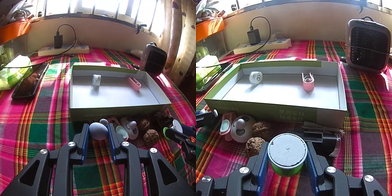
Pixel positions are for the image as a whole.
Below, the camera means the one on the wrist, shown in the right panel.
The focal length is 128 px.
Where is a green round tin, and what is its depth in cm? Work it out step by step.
Pixel: (287, 155)
Edges: (270, 160), (307, 146)
Size in pixels = √((307 − 270)² + (160 − 146)²) = 40 px
Actual size ≈ 3.3 cm
Distance = focal length × actual size / size in pixels = 128 × 3.3 / 40 = 10.6 cm
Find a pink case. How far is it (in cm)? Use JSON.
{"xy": [225, 126], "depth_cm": 17.1}
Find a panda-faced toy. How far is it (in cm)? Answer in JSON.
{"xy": [242, 129], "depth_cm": 16.9}
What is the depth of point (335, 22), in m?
0.422
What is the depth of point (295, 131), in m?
0.175
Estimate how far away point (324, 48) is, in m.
0.414
